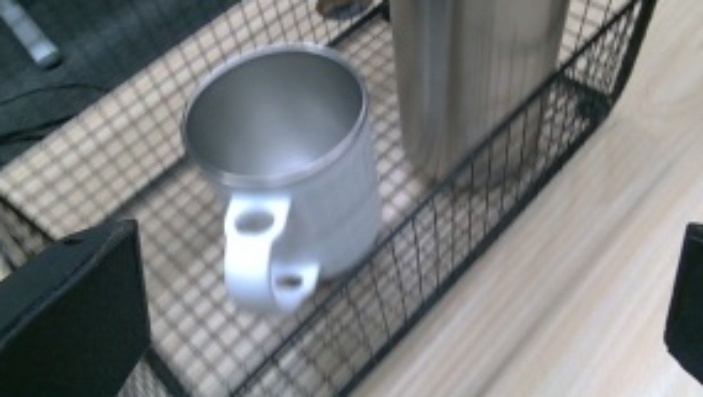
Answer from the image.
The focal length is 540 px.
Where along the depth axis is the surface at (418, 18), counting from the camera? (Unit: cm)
Roughly 25.1 centimeters.

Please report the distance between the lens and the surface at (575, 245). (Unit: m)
Roughly 0.308 meters.

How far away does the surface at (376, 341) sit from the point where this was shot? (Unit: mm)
Roughly 291 millimeters.

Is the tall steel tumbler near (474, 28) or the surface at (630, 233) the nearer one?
The tall steel tumbler near (474, 28).

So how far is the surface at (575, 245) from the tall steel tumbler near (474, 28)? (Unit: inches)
Roughly 5.7 inches.

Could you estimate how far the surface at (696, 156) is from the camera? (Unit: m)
Roughly 0.331 meters.

